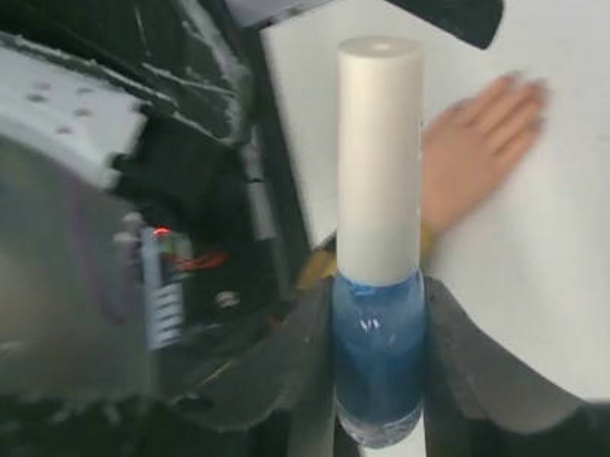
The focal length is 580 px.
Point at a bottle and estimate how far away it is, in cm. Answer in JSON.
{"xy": [381, 188], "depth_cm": 10.5}
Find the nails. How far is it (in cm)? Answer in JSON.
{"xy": [521, 79], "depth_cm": 54.9}
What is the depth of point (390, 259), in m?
0.110
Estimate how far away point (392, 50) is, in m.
0.096
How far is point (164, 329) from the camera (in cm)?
51.9
